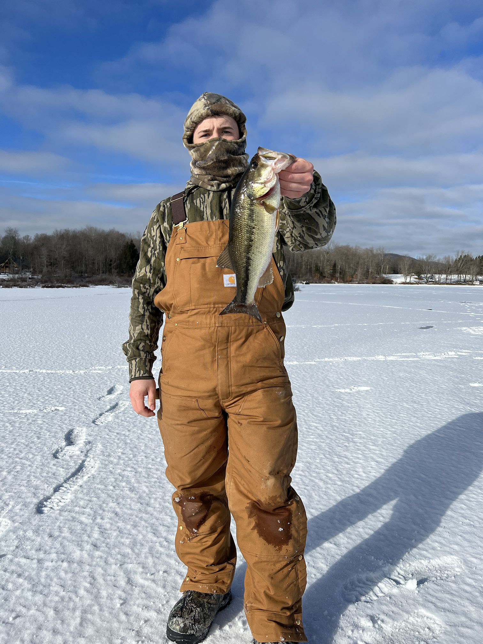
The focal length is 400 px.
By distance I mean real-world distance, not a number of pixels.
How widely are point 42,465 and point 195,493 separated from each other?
5.34ft

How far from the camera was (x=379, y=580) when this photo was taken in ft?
6.24

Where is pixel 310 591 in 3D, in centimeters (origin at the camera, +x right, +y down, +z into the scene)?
(33, 127, 188)

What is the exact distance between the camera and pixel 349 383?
5055 mm

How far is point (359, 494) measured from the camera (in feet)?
8.63

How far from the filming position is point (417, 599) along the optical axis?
1781mm

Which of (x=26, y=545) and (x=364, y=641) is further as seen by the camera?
(x=26, y=545)

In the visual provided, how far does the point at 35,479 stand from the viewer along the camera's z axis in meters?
2.69

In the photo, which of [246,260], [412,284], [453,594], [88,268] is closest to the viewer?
[246,260]

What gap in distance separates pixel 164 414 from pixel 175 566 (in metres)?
0.81

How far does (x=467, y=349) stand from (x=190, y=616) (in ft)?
23.4

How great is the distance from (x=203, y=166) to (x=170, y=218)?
0.95ft

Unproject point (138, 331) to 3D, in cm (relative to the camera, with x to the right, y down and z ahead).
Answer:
(-54, 5, 212)

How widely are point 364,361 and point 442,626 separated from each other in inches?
191

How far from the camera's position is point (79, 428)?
3543mm

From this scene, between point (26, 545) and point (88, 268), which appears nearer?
point (26, 545)

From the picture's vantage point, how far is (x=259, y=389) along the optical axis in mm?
1648

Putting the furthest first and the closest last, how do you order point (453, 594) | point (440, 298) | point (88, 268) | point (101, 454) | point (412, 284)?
point (88, 268), point (412, 284), point (440, 298), point (101, 454), point (453, 594)

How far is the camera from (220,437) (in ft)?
5.80

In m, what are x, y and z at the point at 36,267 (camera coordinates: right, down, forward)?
(-34.61, -9.16, 67.62)

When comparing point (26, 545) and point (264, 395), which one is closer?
point (264, 395)

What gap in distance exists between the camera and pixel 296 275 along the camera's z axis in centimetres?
7550

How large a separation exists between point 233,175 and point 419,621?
210 cm
